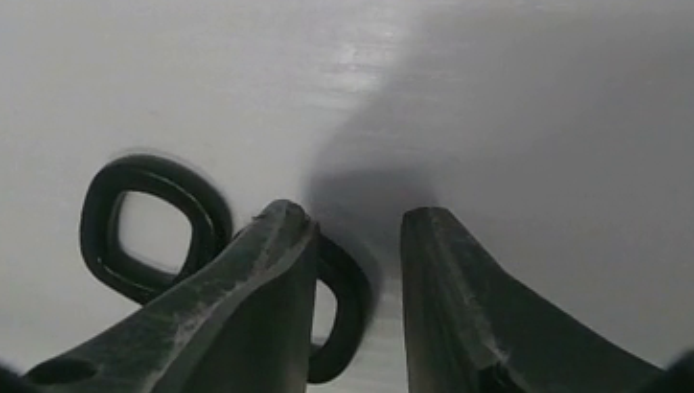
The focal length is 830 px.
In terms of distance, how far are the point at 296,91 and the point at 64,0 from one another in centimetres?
4.9

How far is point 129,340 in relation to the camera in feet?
0.282

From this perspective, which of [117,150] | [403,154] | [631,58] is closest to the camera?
[631,58]

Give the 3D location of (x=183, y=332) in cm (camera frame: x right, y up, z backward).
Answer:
(-1.7, -1.4, -8.8)

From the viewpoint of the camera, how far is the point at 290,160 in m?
0.156

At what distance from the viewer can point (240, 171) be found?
16.1 cm

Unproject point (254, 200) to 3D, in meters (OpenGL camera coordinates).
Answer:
(-0.018, 0.000, -0.163)

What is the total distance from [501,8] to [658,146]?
0.034m

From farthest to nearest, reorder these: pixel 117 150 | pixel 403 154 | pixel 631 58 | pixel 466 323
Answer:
pixel 117 150
pixel 403 154
pixel 631 58
pixel 466 323

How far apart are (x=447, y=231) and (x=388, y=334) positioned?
4.7cm

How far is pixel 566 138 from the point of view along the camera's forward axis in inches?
5.39

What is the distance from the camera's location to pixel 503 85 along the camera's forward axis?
136 millimetres

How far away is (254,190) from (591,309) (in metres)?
0.067

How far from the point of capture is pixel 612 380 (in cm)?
7.3

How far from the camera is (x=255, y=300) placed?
9.9 centimetres

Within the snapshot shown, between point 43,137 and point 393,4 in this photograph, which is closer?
point 393,4

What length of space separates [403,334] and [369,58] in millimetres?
56

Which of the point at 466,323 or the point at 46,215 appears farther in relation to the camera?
the point at 46,215

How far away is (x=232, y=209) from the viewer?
0.165m

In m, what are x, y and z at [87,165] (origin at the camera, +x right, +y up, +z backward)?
(-0.054, 0.007, -0.173)

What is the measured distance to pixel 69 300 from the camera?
0.627ft

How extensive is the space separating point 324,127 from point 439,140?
0.021 meters

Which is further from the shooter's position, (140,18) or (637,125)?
(140,18)
